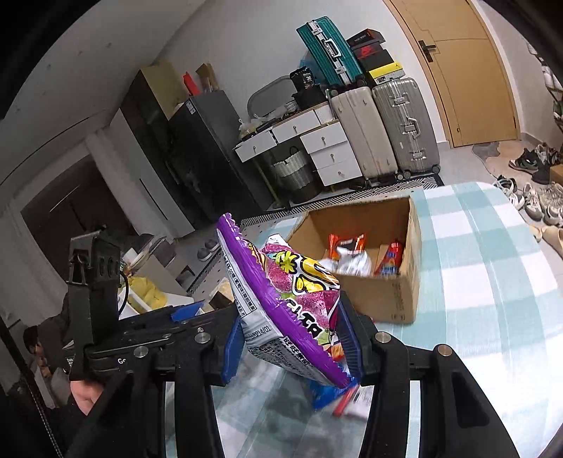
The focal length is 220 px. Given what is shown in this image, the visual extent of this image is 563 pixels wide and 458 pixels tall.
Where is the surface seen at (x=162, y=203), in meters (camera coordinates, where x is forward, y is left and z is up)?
(2.628, 1.817, 0.572)

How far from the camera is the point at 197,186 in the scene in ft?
7.234

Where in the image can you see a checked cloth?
(493, 282)

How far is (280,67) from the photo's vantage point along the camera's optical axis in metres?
1.456

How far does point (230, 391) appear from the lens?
25.6 centimetres

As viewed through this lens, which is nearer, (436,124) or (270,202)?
(436,124)

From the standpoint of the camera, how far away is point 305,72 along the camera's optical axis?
3.997 ft

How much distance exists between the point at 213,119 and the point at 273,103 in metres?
0.568

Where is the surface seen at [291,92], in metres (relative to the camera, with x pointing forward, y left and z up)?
(1.572, -0.003, 1.340)

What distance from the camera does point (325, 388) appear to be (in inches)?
7.63

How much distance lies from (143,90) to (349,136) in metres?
2.222

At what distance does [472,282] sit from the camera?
22.2 centimetres

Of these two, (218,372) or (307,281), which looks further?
(307,281)

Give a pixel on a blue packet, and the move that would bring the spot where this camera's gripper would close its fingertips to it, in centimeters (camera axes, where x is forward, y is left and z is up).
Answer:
[327,394], offset (6.1, -3.7, -12.5)

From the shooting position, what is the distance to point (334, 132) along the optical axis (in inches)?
56.55

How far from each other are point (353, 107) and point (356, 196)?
0.678 meters

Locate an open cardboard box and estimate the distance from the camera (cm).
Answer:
[391,299], 22.5 cm

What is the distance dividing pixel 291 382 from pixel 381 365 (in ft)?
0.741

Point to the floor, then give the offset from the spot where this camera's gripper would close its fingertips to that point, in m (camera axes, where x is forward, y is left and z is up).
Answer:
(470,167), offset (0.979, -1.319, 0.603)

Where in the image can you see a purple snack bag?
[291,299]

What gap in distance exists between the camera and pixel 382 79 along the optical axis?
1.111 meters

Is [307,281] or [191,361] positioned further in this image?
[307,281]
